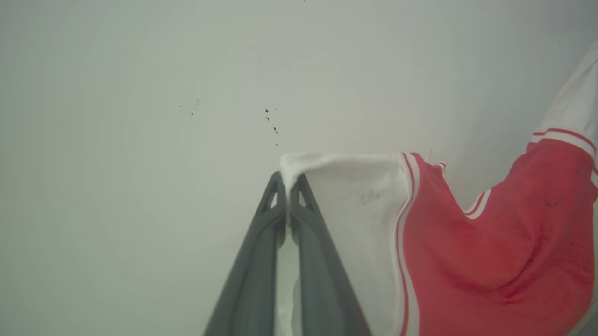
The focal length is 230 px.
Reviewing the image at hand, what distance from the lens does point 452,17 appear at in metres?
0.41

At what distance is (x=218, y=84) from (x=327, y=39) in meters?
0.19

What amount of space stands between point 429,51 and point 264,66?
11.95 inches

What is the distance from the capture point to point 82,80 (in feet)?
0.98

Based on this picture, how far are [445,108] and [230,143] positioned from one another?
406mm

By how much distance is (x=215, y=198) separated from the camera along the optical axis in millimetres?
347

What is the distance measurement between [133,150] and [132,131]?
3.3cm

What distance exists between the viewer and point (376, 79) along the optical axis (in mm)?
409

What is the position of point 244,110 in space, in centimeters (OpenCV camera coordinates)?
(-8.6, -7.9, 35.9)

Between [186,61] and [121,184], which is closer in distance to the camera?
[121,184]

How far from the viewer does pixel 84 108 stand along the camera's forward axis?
30.0cm

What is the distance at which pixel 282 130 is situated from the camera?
1.222 feet

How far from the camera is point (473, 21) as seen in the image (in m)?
0.42

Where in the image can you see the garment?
[490,251]

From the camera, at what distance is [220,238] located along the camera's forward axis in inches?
13.97

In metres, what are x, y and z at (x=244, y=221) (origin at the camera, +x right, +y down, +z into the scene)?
(-0.085, 0.094, 0.353)

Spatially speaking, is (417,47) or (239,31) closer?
(239,31)

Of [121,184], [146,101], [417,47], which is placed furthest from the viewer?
[417,47]

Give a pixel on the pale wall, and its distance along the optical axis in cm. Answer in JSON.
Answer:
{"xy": [140, 117], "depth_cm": 32.0}
